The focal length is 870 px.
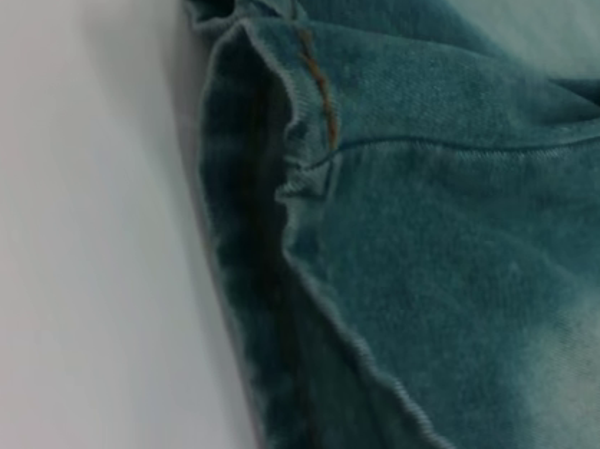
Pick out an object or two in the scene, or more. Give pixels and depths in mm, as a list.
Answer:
- hem (263, 303): 197 mm

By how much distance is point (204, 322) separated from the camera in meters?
0.19

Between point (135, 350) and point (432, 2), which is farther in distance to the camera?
point (432, 2)

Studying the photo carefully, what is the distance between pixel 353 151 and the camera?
0.21 meters

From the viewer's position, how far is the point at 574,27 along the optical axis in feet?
1.05

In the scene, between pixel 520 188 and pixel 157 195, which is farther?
pixel 520 188

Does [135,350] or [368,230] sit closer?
[135,350]

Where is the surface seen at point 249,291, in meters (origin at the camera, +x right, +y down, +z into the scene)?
(-0.011, 0.015, 0.196)

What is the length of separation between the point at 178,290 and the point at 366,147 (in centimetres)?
5.9

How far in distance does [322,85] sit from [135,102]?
41mm

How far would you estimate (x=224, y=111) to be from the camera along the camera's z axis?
19.7 centimetres

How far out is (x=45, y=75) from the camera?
0.597 feet

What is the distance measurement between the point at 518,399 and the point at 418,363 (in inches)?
1.45

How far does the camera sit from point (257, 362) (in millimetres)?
193

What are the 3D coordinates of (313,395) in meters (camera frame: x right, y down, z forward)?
(0.003, 0.038, 0.197)

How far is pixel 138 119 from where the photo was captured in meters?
0.19

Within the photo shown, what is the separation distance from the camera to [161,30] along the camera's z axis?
20.4cm

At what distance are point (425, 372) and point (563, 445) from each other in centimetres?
5.3
